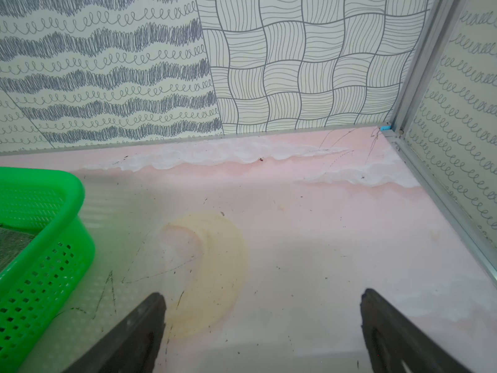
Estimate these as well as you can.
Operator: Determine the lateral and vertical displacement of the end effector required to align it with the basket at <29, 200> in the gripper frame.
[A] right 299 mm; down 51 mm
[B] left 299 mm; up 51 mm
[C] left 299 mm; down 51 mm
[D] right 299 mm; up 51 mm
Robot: [C]
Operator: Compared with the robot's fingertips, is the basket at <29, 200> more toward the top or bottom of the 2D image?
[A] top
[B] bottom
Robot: [A]
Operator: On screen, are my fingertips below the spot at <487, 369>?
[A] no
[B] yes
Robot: [A]
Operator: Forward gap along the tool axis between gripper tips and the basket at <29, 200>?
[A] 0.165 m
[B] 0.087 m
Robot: [A]
